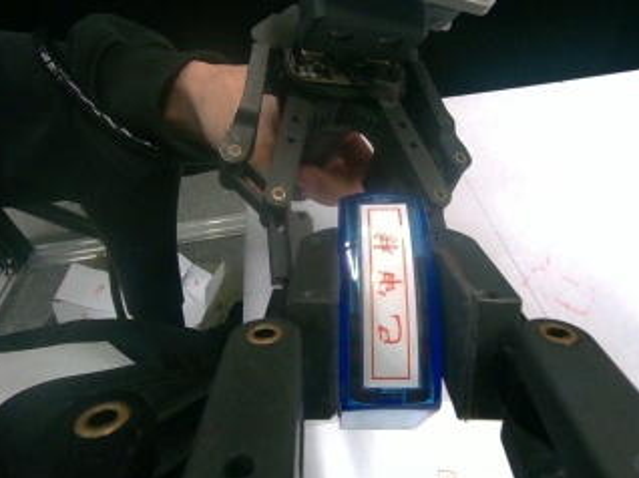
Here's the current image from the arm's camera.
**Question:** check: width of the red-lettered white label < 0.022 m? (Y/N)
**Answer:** Y

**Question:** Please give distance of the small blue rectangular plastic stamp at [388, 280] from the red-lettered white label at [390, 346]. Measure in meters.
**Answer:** 0.013 m

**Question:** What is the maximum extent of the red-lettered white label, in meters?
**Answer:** 0.038 m

